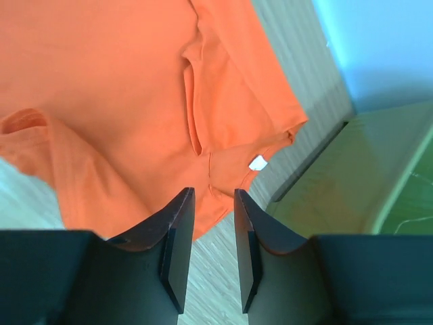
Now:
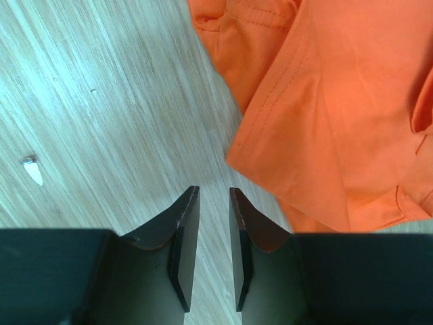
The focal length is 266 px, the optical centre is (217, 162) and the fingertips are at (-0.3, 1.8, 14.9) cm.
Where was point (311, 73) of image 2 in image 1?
[83, 159]
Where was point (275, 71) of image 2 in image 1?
[59, 168]
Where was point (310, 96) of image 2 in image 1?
[92, 173]
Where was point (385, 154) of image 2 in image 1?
[185, 177]
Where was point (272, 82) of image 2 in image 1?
[63, 174]
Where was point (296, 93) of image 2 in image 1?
[83, 174]
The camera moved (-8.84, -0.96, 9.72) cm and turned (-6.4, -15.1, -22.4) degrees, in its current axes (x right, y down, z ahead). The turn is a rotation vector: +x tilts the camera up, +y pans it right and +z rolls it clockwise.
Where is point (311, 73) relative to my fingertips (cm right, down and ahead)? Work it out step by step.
Match in image 1: (83, 159)
Lens distortion: small
Corrected for the turn = (83, 159) rotated by (6.4, 15.1, 22.4) degrees = (175, 97)
Shift in x = 175 - 311 = -136 px
Pixels from centre = 175 - 217 = -42 px
Depth = (focal length * move right - pixels from centre * move ahead) / shift = (266 * (-8.84) - (-42) * 9.72) / (-136) = (-2351.44 - (-408.24)) / (-136) = -1943.2 / (-136) = 14.3 cm
Right of the camera = (x - centre x) * depth / focal length = (311 - 217) * 14.3 / 266 = 5.1 cm
Down from the camera = (y - centre y) * depth / focal length = (73 - 162) * 14.3 / 266 = -4.8 cm
From the fingertips = (right, down, depth) - fingertips = (5.1, -4.8, 14.3) - (-0.3, 1.8, 14.9) = (5.4, -6.6, -0.6) cm
Would the fingertips close on that exact spot? no
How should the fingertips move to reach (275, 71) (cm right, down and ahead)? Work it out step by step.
Match in image 1: (59, 168)
Lens distortion: small
Corrected for the turn = (59, 168) rotated by (6.4, 15.1, 22.4) degrees = (154, 97)
Shift in x = 154 - 275 = -121 px
Pixels from centre = 154 - 217 = -63 px
Depth = (focal length * move right - pixels from centre * move ahead) / shift = (266 * (-8.84) - (-63) * 9.72) / (-121) = (-2351.44 - (-612.36)) / (-121) = -1739.08 / (-121) = 14.4 cm
Right of the camera = (x - centre x) * depth / focal length = (275 - 217) * 14.4 / 266 = 3.1 cm
Down from the camera = (y - centre y) * depth / focal length = (71 - 162) * 14.4 / 266 = -4.9 cm
From the fingertips = (right, down, depth) - fingertips = (3.1, -4.9, 14.4) - (-0.3, 1.8, 14.9) = (3.4, -6.7, -0.5) cm
Would the fingertips close on that exact spot? no
